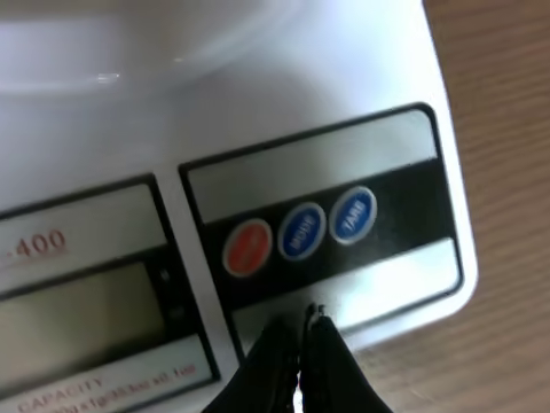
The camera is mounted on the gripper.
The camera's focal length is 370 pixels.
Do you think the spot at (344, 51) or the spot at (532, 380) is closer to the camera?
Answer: The spot at (344, 51).
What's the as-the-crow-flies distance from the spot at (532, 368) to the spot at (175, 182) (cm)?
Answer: 13.4cm.
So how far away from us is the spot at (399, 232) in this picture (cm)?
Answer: 10.0cm.
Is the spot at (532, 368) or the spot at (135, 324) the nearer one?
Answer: The spot at (135, 324).
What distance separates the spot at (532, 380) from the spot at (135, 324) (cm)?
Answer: 13.1cm.
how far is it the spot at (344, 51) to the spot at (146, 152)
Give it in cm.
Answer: 5.4cm.
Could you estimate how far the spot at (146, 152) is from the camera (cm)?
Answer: 8.9cm.
